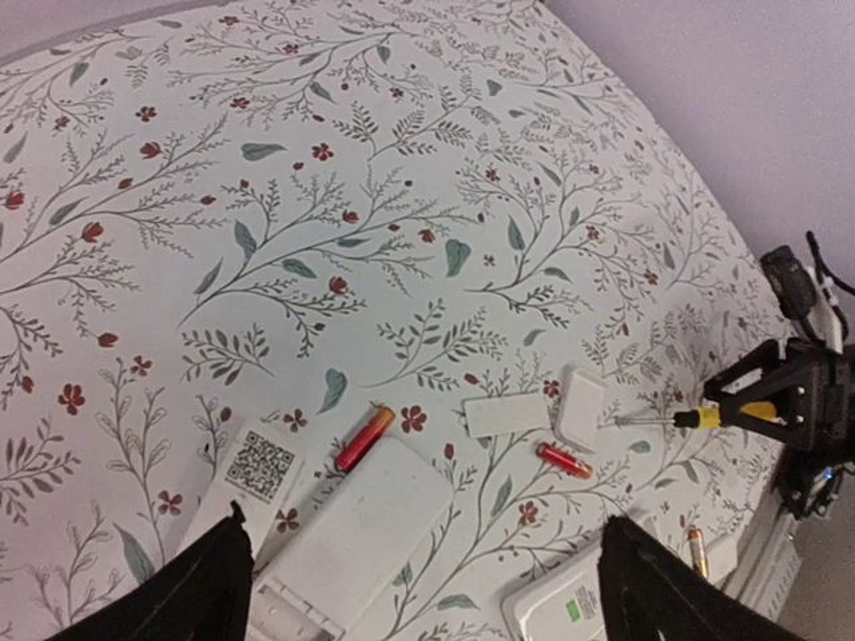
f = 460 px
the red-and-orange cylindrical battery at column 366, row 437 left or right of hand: left
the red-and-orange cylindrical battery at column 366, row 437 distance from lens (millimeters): 239
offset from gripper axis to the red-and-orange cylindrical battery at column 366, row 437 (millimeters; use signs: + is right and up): (-32, -76)
